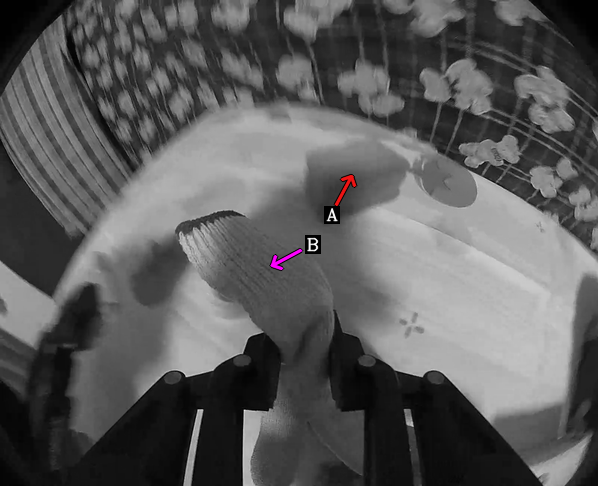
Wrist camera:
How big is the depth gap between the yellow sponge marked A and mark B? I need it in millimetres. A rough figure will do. 64
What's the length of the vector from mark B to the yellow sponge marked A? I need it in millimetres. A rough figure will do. 108
